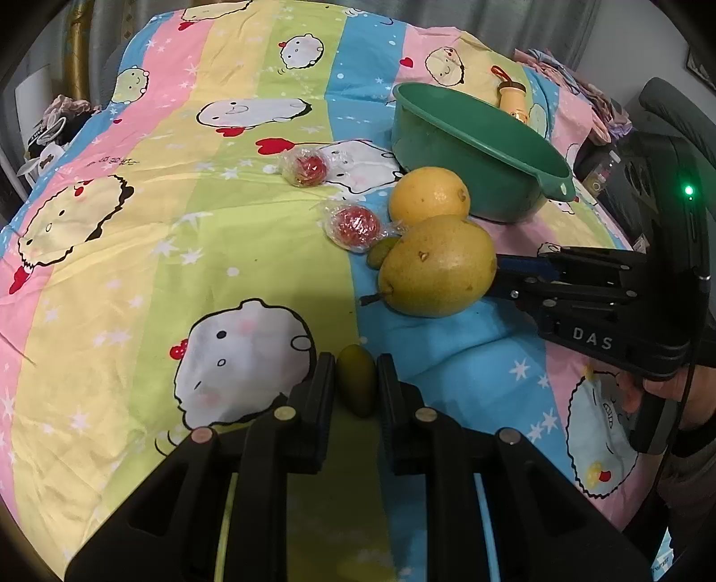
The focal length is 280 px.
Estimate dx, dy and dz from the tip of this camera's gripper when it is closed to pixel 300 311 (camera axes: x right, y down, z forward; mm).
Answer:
(-31, -25, 12)

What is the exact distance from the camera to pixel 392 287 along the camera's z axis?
0.14 meters

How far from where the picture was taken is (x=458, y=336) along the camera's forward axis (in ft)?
0.49

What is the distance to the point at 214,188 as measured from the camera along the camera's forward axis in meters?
0.19

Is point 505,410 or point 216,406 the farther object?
point 505,410

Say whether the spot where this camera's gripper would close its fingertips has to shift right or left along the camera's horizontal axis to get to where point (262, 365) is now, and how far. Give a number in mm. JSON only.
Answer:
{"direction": "left", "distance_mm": 45}

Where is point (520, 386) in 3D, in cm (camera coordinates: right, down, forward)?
(9.4, 5.5, 13.3)

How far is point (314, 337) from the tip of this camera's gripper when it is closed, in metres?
0.03

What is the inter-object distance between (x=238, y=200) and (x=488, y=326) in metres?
0.20

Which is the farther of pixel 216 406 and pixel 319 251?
pixel 319 251

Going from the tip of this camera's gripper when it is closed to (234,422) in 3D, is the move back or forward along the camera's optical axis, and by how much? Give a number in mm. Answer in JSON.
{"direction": "back", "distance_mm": 39}

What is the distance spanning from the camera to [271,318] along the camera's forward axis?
137 millimetres

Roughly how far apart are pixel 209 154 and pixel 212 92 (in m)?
0.27

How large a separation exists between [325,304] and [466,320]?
8.4 cm

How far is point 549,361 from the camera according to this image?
0.15 m

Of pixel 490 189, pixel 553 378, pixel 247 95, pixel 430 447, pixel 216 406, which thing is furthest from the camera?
pixel 247 95

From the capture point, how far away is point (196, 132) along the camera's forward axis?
0.25 metres

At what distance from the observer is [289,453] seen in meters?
0.07

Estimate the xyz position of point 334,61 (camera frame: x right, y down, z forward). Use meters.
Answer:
(-0.044, -0.417, 0.364)

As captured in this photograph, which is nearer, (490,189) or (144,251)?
(144,251)

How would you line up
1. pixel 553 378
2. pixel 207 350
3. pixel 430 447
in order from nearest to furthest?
pixel 430 447 < pixel 207 350 < pixel 553 378

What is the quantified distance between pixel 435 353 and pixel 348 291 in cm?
5.9

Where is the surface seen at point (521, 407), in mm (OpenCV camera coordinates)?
(92, 65, 126)

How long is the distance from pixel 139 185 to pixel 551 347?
0.36 metres

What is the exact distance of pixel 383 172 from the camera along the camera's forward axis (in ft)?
0.80

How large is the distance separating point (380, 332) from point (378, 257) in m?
0.05

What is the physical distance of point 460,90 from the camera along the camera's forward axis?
1.370 ft
